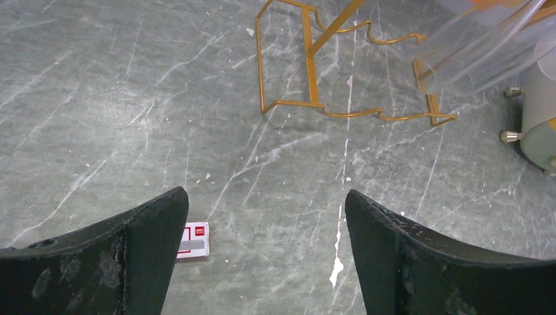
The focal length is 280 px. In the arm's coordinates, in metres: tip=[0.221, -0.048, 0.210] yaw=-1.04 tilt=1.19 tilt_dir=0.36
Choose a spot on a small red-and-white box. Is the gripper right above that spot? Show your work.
Small red-and-white box: at (193, 245)
Going straight down, the gripper lands at: (202, 216)
Offset right in the image ≈ -0.008 m
Offset up in the image ≈ -0.032 m
Image right, in the arm's axes = (cos(yaw), sin(yaw)) = (cos(-1.04), sin(-1.04)) = (0.506, -0.862)
Image up, in the arm's axes = (-sin(yaw), cos(yaw)) = (0.862, 0.506)
Move = offset right · image right + offset up · image up = -0.008 · (0.506, -0.862) + (-0.032) · (0.862, 0.506) = (-0.032, -0.009) m
Goal = tip + move = (0.221, -0.048) + (-0.032, -0.009) = (0.189, -0.057) m
Length of the move = √((-0.032)² + (-0.009)²) = 0.033 m
Lined up (within 0.02 m)? 0.033 ≥ 0.02, so no
